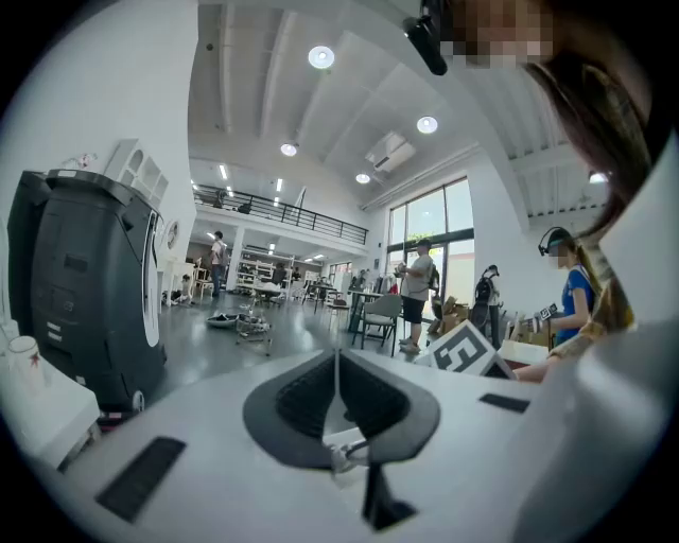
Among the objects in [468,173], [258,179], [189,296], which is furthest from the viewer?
[258,179]

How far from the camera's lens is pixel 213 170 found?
4.744 metres

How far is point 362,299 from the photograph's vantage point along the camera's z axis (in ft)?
8.853

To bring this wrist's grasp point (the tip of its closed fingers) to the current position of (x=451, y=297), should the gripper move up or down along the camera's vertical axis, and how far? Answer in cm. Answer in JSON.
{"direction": "down", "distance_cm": 53.6}

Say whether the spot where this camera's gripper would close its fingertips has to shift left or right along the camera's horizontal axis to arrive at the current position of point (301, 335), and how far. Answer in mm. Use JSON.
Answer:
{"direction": "left", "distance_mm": 516}

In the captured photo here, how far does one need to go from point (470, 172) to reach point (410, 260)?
329.3cm

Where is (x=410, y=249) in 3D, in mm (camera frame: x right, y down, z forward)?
(2560, -733, 5271)

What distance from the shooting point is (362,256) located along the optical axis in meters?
6.974

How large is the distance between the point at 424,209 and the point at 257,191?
6872 mm

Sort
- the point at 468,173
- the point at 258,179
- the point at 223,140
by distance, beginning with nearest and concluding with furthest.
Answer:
1. the point at 468,173
2. the point at 223,140
3. the point at 258,179

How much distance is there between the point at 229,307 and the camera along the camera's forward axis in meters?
2.884

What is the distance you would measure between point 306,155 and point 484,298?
7.046 metres

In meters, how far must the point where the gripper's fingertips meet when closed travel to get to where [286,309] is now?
4.050

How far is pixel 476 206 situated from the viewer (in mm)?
2997

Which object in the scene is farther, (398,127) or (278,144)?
(278,144)

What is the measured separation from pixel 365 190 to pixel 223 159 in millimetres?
5764

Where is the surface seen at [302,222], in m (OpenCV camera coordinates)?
(-1.310, -1.864, 5.895)

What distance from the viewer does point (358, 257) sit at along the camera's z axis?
7.086 meters

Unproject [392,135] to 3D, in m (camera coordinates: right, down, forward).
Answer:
(1.523, -3.762, 3.498)

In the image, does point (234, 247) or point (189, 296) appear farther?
point (234, 247)

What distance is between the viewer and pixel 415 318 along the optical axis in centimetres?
212.6

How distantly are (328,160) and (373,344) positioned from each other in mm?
6349

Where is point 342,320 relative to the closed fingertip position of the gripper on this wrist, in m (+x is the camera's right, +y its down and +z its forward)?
(0.104, 1.055, 3.297)

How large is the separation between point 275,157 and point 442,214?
608.7 centimetres

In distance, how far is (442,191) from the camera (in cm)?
415.7

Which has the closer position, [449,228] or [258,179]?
[449,228]

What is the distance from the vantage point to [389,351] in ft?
6.407
